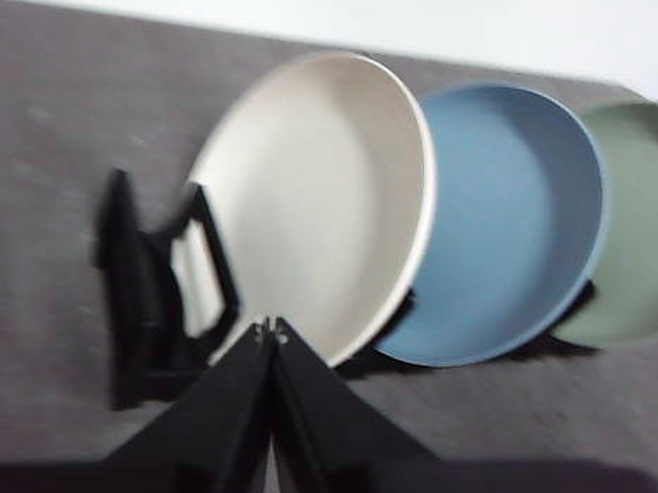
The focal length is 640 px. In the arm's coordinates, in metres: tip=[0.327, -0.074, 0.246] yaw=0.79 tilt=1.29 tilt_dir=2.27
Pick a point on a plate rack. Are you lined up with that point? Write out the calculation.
Plate rack: at (148, 296)
Going straight down, the gripper lands: below the picture
Gap right in the picture ≈ -0.019 m
Gap up in the picture ≈ 0.150 m
Picture right, in the arm's axes = (cos(yaw), sin(yaw)) = (cos(0.79), sin(0.79)) = (0.704, 0.710)
Picture up, in the arm's axes = (-sin(yaw), cos(yaw)) = (-0.710, 0.704)
Move = gap right × picture right + gap up × picture up = -0.019 × (0.704, 0.710) + 0.150 × (-0.710, 0.704) = (-0.120, 0.092) m
Goal = tip + move = (0.327, -0.074) + (-0.120, 0.092) = (0.207, 0.018) m
Length of the move = √((-0.120)² + 0.092²) = 0.151 m
Lined up (within 0.02 m)? 0.151 ≥ 0.02, so no
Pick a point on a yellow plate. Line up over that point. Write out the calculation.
Yellow plate: at (319, 206)
Going straight down, the gripper lands: below the picture
Gap right in the picture ≈ 0.071 m
Gap up in the picture ≈ 0.229 m
Picture right, in the arm's axes = (cos(yaw), sin(yaw)) = (cos(0.79), sin(0.79)) = (0.704, 0.710)
Picture up, in the arm's axes = (-sin(yaw), cos(yaw)) = (-0.710, 0.704)
Move = gap right × picture right + gap up × picture up = 0.071 × (0.704, 0.710) + 0.229 × (-0.710, 0.704) = (-0.113, 0.212) m
Goal = tip + move = (0.327, -0.074) + (-0.113, 0.212) = (0.214, 0.138) m
Length of the move = √((-0.113)² + 0.212²) = 0.240 m
Lined up before moving (within 0.02 m)? 0.240 ≥ 0.02, so no
